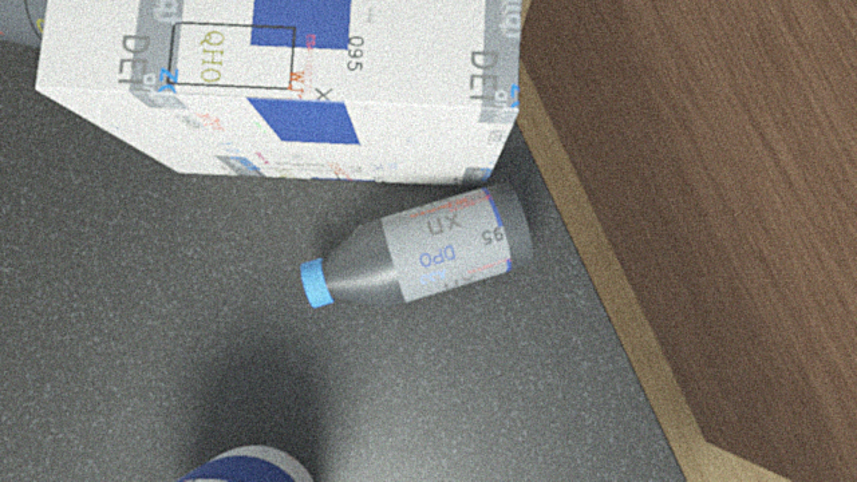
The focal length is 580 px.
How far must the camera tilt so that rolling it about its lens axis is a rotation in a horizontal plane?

7 degrees

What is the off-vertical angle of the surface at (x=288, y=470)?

2 degrees

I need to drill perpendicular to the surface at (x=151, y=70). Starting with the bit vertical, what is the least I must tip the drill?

0 degrees

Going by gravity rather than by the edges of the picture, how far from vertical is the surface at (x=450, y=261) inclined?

61 degrees

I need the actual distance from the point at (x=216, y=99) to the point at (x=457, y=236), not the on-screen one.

0.16 m

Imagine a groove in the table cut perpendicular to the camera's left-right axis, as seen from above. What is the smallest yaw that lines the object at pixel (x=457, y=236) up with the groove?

71 degrees

